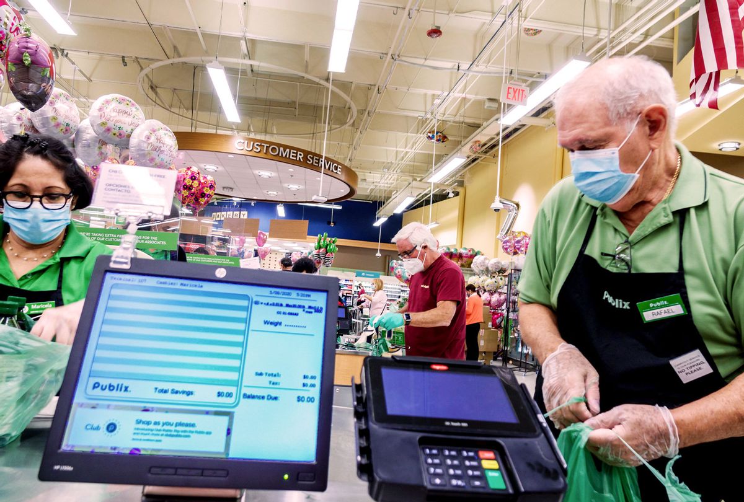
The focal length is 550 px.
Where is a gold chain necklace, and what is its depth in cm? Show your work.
Location: (33, 258)
Endpoints: (7, 250), (59, 250)
Size in pixels = 59 - 7 = 52 px
Physical size ≈ 13.0 cm
Distance = focal length * physical size / size in pixels = 550 * 13.0 / 52 = 137.5 cm
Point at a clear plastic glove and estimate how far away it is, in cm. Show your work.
Location: (635, 432)
Endpoints: (588, 438), (676, 431)
Size in pixels = sqrt((676 - 588)^2 + (438 - 431)^2) = 88 px
Physical size ≈ 14.8 cm
Distance = focal length * physical size / size in pixels = 550 * 14.8 / 88 = 92.5 cm
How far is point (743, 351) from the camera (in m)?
1.060
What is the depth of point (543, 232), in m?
1.360
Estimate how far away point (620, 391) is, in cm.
111.4
